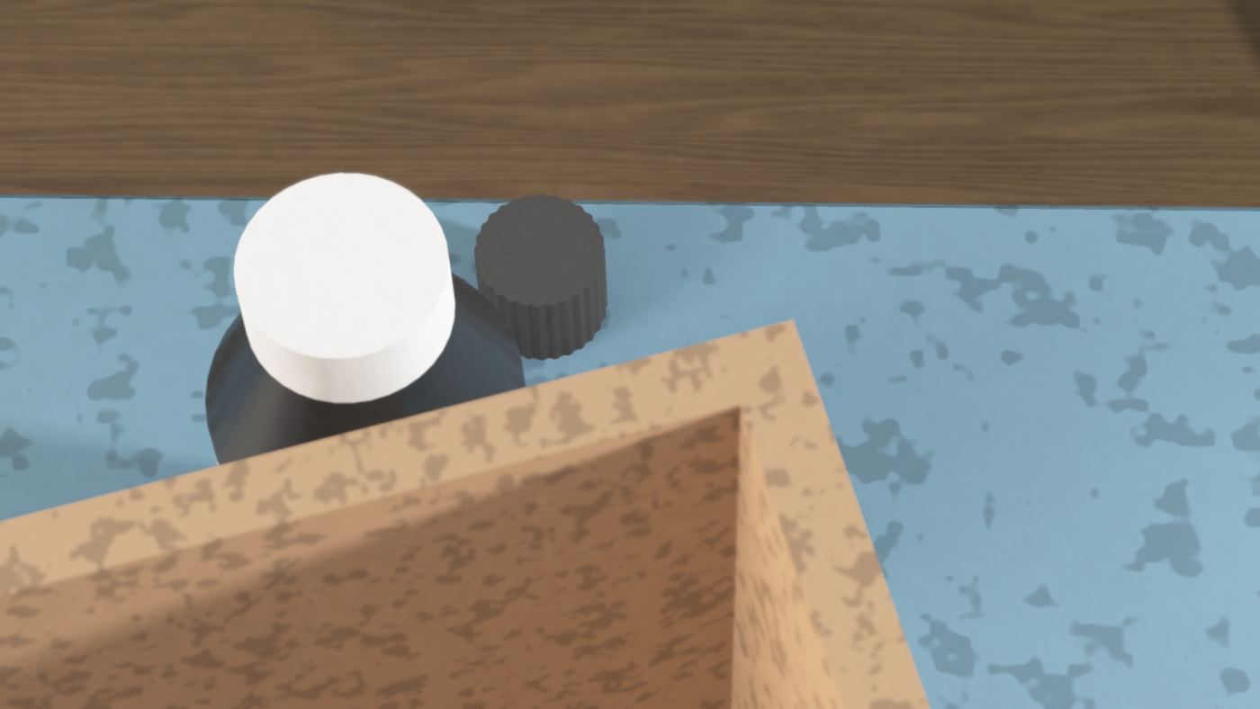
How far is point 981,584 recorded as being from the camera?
55.8 cm

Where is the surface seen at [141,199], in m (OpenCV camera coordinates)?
(-0.092, -0.029, 0.599)

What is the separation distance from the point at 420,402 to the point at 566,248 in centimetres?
11.7

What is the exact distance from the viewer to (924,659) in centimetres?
55.1

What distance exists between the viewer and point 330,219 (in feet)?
1.471

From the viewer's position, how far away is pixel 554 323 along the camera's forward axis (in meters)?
0.569

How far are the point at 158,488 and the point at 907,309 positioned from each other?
28.3 cm

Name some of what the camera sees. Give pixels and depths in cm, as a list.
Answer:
- cap (544, 273): 56.6 cm

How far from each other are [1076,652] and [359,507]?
0.256 meters

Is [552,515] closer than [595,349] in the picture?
Yes

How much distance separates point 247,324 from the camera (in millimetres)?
445

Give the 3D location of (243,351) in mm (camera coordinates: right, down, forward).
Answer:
(-56, 0, 462)

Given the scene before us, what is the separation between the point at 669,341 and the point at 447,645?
0.232 metres

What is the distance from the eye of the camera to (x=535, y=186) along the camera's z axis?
52.40 inches

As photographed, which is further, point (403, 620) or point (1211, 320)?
point (1211, 320)

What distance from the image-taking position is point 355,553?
329 millimetres

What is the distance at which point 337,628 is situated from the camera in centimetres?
34.3

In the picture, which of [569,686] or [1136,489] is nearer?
[569,686]
